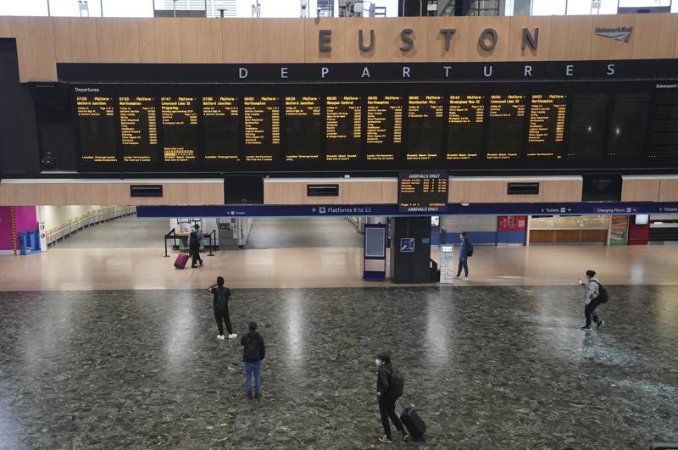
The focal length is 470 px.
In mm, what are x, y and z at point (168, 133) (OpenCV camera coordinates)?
(-4789, -2567, 13180)

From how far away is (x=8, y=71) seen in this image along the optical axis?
12.9 meters

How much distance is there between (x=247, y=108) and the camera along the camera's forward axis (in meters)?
13.2

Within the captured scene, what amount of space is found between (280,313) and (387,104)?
660 cm

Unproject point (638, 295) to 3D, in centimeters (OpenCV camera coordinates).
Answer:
(938, 220, 1472)

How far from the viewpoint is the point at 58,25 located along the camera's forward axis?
1277 centimetres

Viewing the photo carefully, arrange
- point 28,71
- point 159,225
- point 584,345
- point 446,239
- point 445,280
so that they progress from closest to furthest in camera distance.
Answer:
1. point 584,345
2. point 28,71
3. point 445,280
4. point 446,239
5. point 159,225

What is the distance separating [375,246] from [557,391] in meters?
8.43

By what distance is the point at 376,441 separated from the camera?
725cm

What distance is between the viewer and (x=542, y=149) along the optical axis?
44.1ft

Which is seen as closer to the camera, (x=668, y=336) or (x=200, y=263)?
(x=668, y=336)

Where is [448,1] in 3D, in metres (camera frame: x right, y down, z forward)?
(3.93, -8.01, 16.83)

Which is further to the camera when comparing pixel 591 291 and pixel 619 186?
pixel 619 186

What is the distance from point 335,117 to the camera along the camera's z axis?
13.3m

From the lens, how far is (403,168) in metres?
13.8

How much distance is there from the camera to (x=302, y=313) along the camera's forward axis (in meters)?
13.1

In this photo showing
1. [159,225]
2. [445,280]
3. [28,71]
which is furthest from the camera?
[159,225]

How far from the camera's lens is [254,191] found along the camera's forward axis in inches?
547

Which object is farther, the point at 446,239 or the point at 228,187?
the point at 446,239

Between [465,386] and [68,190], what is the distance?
11954mm

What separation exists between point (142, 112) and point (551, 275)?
14.7 metres

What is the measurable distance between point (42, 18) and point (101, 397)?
10359 millimetres

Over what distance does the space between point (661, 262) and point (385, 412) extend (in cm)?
1753
